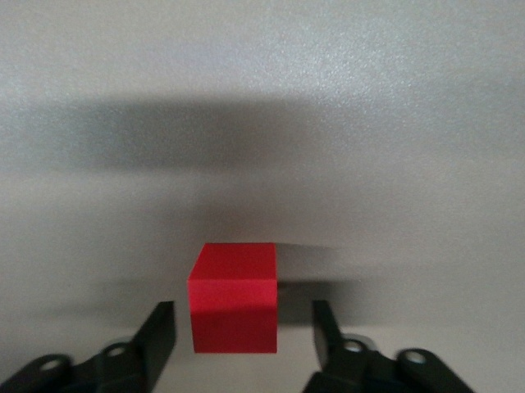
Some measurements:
The red cube at (232, 282) is approximately 1.4 inches in width.
In this image, the depth of the red cube at (232, 282) is roughly 4.9 inches.
